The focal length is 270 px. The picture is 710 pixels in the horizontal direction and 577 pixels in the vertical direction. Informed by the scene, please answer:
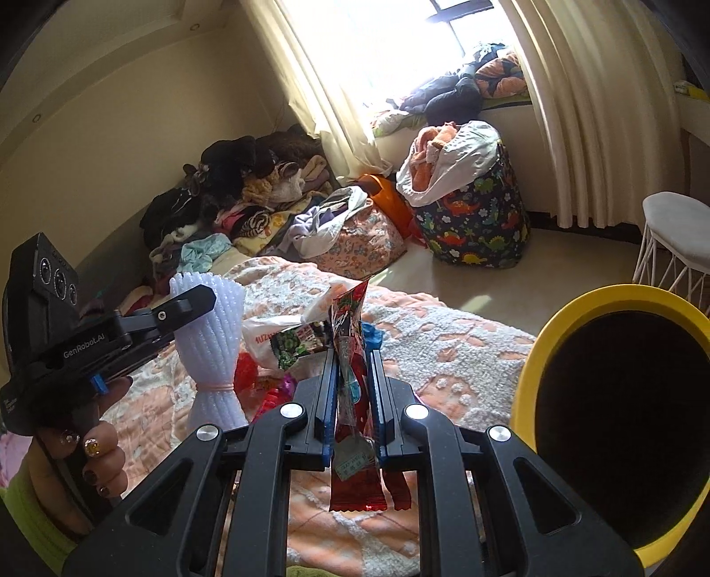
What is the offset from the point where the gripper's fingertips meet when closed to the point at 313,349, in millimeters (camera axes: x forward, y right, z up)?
(161, -45, -26)

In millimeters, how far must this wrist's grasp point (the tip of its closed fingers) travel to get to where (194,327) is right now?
105

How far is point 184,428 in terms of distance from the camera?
0.31 m

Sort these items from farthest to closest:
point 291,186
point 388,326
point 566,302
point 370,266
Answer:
1. point 291,186
2. point 370,266
3. point 566,302
4. point 388,326

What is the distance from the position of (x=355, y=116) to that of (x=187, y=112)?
1649 mm

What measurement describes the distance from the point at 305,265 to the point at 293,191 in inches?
43.84

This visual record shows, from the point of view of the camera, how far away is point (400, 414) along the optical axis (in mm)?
78

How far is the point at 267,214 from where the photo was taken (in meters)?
1.62

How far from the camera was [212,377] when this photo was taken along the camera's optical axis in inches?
5.92

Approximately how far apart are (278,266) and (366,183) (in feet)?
3.39

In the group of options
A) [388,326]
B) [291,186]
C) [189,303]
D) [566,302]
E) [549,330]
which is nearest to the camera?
[189,303]

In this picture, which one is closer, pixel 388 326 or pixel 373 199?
pixel 388 326

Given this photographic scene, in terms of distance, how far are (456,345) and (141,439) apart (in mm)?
529

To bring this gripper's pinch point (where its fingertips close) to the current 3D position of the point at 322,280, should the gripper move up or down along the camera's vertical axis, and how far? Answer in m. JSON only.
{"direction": "up", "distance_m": 0.056}

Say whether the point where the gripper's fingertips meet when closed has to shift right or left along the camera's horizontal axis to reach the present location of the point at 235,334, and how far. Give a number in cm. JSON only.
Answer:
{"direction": "left", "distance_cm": 8.1}

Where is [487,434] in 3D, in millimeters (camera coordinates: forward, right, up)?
(64, 39, -41)

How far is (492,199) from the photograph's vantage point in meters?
0.89

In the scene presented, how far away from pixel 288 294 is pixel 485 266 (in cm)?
94.6

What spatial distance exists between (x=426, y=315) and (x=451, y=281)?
897 millimetres

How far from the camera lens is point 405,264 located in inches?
56.47

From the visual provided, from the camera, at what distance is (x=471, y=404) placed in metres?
0.22

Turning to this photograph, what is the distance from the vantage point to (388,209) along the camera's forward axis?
1.51 m

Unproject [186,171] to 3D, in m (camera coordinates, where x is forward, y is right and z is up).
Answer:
(1.739, -1.347, 0.959)

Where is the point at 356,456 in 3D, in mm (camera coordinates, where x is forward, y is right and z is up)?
(89, 1, -62)

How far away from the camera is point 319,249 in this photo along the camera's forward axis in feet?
4.42

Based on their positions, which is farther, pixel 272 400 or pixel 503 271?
pixel 503 271

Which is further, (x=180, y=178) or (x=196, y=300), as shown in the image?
(x=180, y=178)
